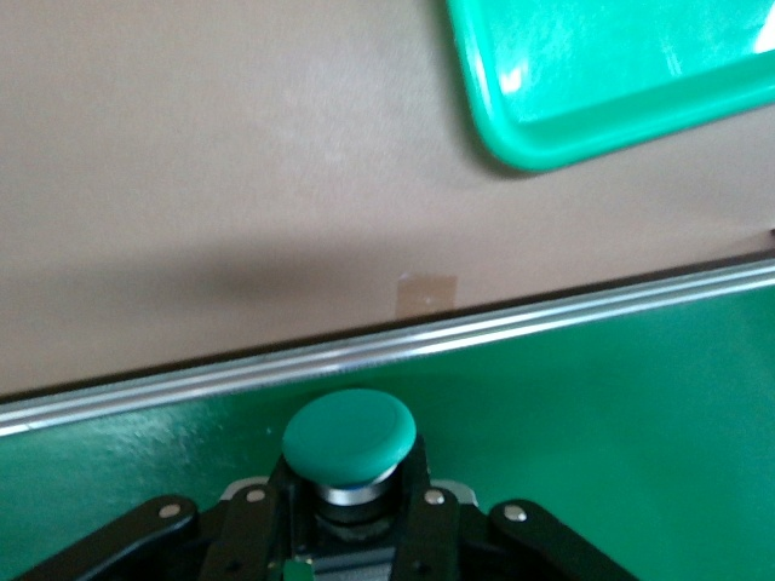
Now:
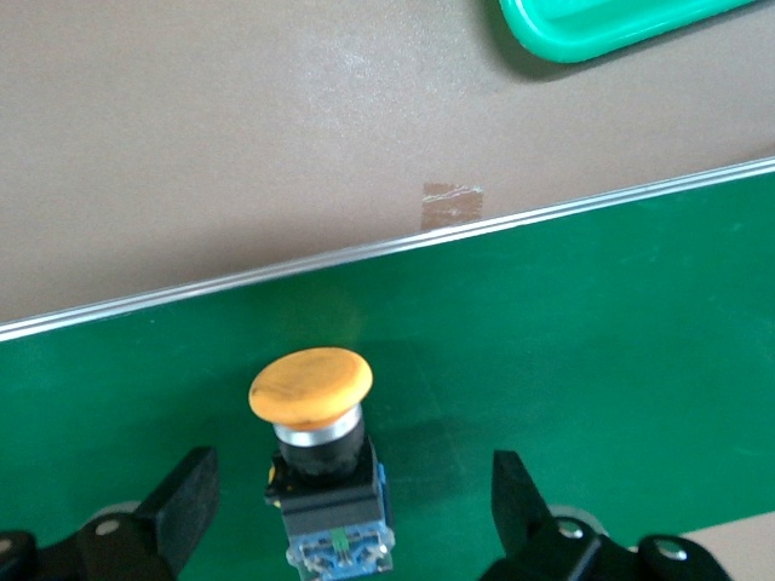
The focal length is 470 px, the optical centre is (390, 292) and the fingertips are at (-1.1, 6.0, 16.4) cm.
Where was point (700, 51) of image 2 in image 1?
[664, 157]
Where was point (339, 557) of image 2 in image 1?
out of view
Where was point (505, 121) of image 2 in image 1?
[479, 216]
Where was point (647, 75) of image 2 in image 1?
[615, 177]
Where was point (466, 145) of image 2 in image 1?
[441, 237]
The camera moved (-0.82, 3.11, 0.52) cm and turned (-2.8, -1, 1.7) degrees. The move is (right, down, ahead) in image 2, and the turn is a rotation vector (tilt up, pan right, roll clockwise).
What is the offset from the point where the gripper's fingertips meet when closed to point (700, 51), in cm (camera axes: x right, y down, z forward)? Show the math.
Match in image 1: (664, 157)
Lens distortion: small
Without the rotation = (664, 157) rotated by (2.8, 1, -1.7) degrees = (675, 122)
Shift in y = 122 - 51 = 71 px
Pixels from centre = 122 - 292 = -170 px
Depth = (focal length * move down - pixels from centre * move ahead) / shift = (470 * 3.11 - (-170) * 0.52) / 71 = (1461.7 - (-88.4)) / 71 = 1550.1 / 71 = 21.8 cm
Right of the camera: about 14.6 cm
Down from the camera: about -11.3 cm
From the fingertips = (right, down, depth) - fingertips = (14.6, -11.3, 21.8) - (-1.1, 6.0, 16.4) = (15.7, -17.3, 5.4) cm
Is that point where the fingertips would close? no
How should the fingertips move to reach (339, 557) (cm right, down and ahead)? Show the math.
Match in image 1: out of view, so can't triangulate
Estimated depth: about 14.7 cm
Right of the camera = (x - centre x) * depth / focal length = (339 - 390) * 14.7 / 470 = -1.6 cm
Down from the camera = (y - centre y) * depth / focal length = (557 - 292) * 14.7 / 470 = 8.3 cm
From the fingertips = (right, down, depth) - fingertips = (-1.6, 8.3, 14.7) - (-1.1, 6.0, 16.4) = (-0.5, 2.3, -1.7) cm
Is that point where the fingertips would close? no
